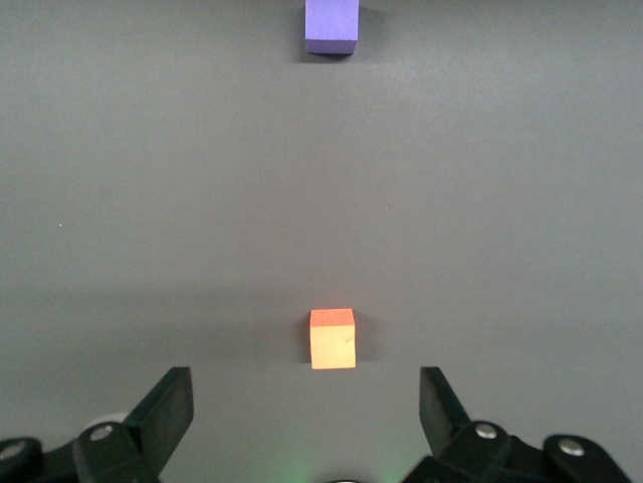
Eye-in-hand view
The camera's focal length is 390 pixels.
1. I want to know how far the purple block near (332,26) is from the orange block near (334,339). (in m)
0.390 metres or so.
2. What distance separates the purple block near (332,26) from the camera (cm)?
The camera is 44.7 centimetres from the purple block near (332,26).
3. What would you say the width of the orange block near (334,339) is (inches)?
About 2.5 inches across.
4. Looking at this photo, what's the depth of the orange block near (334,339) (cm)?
52.9 centimetres or so.
